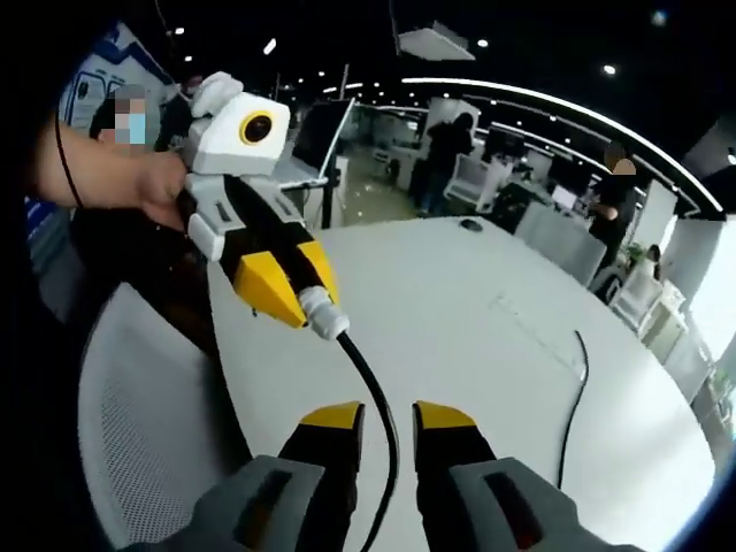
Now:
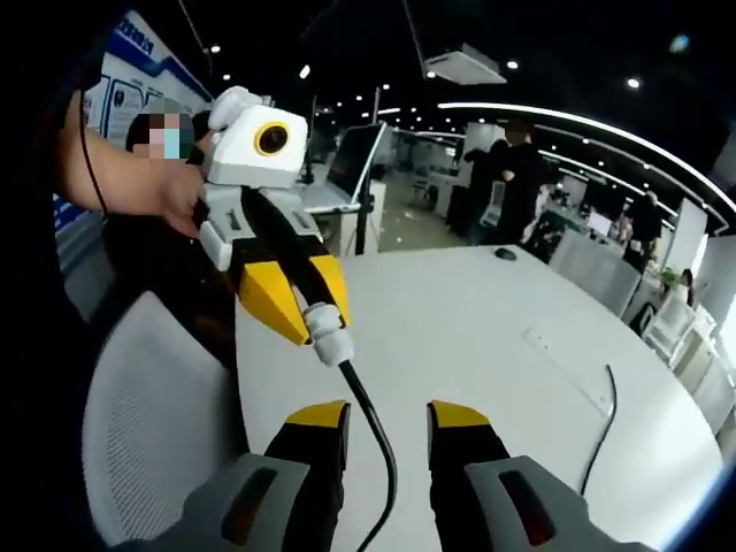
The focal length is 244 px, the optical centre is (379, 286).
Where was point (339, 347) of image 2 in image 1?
moved
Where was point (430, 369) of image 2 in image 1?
[407, 337]
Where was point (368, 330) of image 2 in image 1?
[343, 302]
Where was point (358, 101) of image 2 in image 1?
[320, 77]
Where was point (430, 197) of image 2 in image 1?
[392, 170]
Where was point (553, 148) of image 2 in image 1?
[519, 124]
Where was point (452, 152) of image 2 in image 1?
[414, 126]
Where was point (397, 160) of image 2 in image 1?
[358, 134]
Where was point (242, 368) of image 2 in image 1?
[224, 353]
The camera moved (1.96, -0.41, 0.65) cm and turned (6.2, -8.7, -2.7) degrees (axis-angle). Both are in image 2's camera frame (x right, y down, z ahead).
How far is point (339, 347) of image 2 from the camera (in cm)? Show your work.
In image 1: it moved, so can't triangulate
Estimated depth ≈ 11.3 cm
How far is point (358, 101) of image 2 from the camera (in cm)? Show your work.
In image 1: (320, 77)
Lens distortion: too large to triangulate
Estimated depth ≈ 393.8 cm
